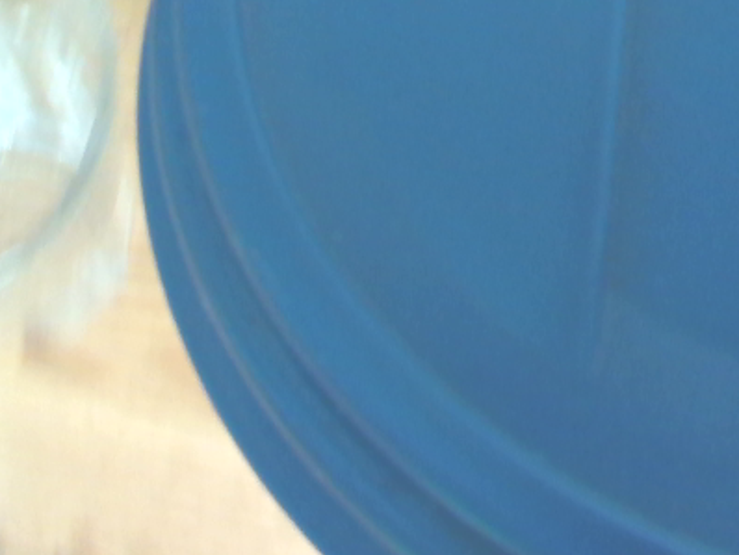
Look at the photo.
depth reading for the spot at 12,470 (inches): 14
the spot at 54,539 observed depth (inches): 14
the spot at 43,344 range from camera (inches): 14
viewer distance to the spot at 168,541 (inches): 14
distance from camera to the spot at 6,461 (inches): 14
the spot at 6,461 distance from the spot at 188,483 (inches): 2
